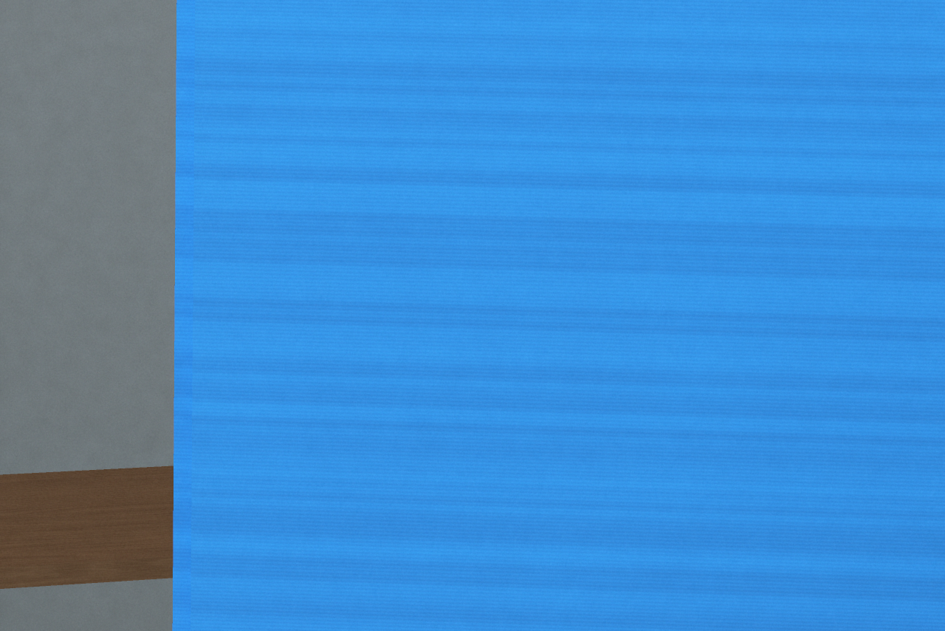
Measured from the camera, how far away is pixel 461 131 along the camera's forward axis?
1.826 feet

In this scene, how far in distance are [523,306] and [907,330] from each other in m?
0.060

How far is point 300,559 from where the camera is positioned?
0.568 metres

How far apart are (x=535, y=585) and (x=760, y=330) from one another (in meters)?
0.054

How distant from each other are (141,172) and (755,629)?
3.752 m

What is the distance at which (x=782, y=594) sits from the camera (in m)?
0.563

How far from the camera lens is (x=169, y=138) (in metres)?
4.262

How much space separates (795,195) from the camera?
0.554 metres

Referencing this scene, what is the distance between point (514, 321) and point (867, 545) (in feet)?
0.217

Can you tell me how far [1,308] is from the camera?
14.391ft

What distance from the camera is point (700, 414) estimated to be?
22.05 inches

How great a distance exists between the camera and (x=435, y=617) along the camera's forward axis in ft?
1.863

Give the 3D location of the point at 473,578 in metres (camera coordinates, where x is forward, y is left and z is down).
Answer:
(0.566, 0.000, 0.042)

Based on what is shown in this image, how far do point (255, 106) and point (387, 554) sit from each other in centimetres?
7.4

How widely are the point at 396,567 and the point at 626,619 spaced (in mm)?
38

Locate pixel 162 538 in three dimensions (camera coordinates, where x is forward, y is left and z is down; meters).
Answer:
(2.209, 0.193, 0.139)

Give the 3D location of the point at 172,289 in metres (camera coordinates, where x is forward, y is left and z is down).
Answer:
(4.286, 0.362, -0.032)

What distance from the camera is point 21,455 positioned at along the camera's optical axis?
440.1 cm
